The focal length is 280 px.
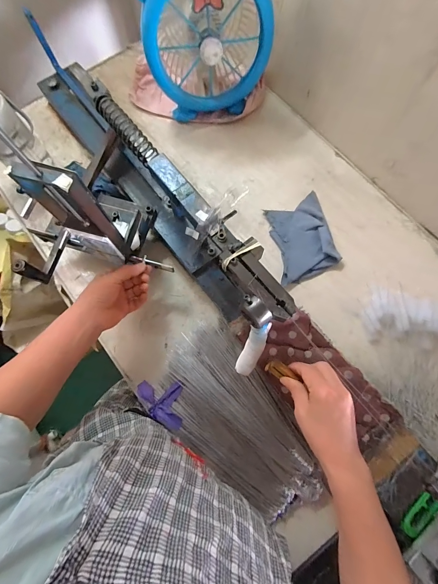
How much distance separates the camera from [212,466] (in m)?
0.430

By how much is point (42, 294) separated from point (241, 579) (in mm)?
620

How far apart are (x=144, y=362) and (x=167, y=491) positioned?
0.256 metres

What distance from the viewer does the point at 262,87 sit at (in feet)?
2.017

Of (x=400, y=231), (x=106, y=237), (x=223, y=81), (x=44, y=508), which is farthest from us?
(x=223, y=81)

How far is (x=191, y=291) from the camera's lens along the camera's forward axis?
513 millimetres

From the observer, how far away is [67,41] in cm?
86.5

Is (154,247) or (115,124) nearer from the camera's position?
(115,124)

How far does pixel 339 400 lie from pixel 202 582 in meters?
0.208

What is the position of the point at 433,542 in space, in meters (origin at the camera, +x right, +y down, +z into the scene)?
(0.261, 0.305, 0.340)

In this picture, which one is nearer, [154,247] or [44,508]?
[44,508]

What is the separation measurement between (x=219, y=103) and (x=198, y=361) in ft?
1.771

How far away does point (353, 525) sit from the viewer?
28.8 centimetres

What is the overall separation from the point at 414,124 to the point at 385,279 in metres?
0.257

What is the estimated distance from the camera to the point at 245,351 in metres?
0.399

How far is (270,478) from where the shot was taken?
40.6 centimetres

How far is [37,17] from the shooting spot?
795 mm

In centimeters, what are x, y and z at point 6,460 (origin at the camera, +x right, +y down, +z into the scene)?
(-17.7, 14.1, 23.3)

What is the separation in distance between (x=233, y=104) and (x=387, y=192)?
37.2 cm

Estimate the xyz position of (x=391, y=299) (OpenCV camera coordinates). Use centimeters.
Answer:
(29.8, 1.4, 48.3)

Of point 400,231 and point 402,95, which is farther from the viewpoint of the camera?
point 400,231

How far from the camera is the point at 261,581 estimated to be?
0.765 feet

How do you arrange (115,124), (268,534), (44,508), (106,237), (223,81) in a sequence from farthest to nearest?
(223,81), (115,124), (106,237), (268,534), (44,508)
